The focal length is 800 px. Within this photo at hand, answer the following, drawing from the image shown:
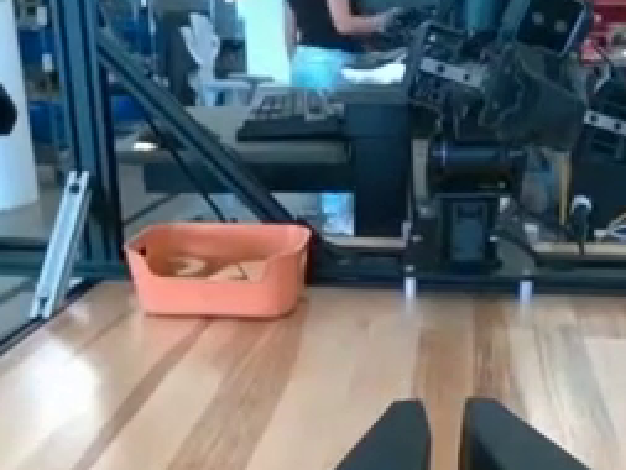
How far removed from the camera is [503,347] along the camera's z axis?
0.622 meters

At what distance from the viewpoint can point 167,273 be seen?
75.2cm

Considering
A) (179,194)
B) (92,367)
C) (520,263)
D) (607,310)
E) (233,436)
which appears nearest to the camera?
(233,436)

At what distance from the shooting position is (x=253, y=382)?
0.574 m

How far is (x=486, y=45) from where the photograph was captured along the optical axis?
0.575 meters

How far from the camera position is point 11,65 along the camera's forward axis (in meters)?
3.711

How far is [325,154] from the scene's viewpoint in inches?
46.19

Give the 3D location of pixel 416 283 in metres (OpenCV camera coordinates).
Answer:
(0.100, 0.047, 0.760)

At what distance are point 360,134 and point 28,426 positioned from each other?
2.395 ft

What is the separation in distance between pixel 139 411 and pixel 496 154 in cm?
38.1

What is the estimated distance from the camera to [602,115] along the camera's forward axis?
0.587m

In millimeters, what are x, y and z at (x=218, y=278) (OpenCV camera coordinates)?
(-79, 38, 695)

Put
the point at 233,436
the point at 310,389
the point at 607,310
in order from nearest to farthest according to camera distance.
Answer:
the point at 233,436 < the point at 310,389 < the point at 607,310

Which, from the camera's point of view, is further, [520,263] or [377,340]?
[520,263]

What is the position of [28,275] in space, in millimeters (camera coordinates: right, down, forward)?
(-283, 42, 824)

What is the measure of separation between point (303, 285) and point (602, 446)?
1.213 ft

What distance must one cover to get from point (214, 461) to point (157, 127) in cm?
44.0

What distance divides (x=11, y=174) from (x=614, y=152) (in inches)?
132.37

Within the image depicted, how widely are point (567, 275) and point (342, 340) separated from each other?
24.5 cm

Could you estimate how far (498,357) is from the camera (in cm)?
60.1

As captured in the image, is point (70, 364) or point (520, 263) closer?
point (70, 364)

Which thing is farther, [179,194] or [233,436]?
[179,194]

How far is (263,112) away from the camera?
131.3 centimetres
